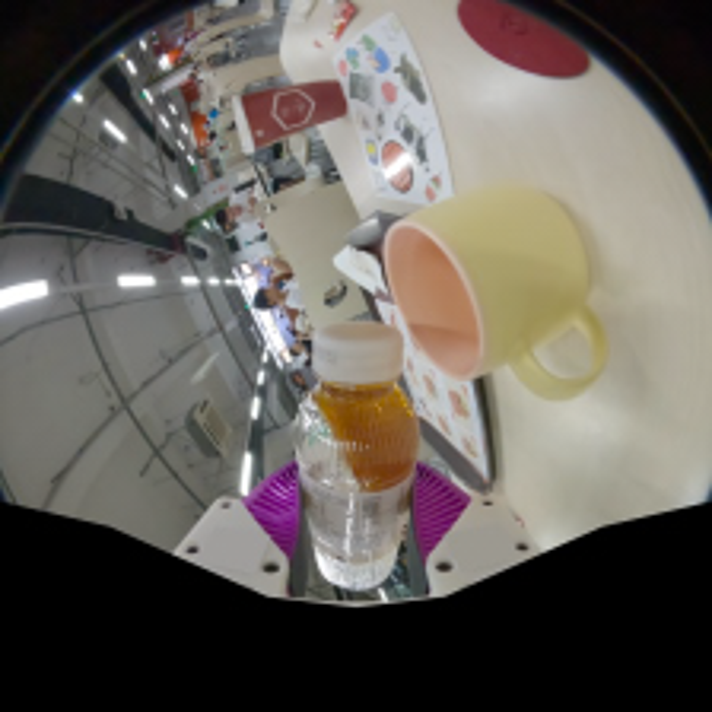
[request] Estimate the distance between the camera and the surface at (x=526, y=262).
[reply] Close to 92 millimeters.
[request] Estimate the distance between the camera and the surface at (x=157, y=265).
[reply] Close to 5136 millimeters.
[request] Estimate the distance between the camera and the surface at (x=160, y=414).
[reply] Close to 3746 millimeters.
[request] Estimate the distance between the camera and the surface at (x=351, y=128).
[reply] Close to 252 millimeters.
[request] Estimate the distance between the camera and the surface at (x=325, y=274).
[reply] Close to 661 millimeters.
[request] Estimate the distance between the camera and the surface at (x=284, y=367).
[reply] Close to 8151 millimeters.
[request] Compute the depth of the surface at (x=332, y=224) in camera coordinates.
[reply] The surface at (x=332, y=224) sits about 638 millimeters away.
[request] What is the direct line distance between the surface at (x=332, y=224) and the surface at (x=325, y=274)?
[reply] Around 133 millimeters, point to point.
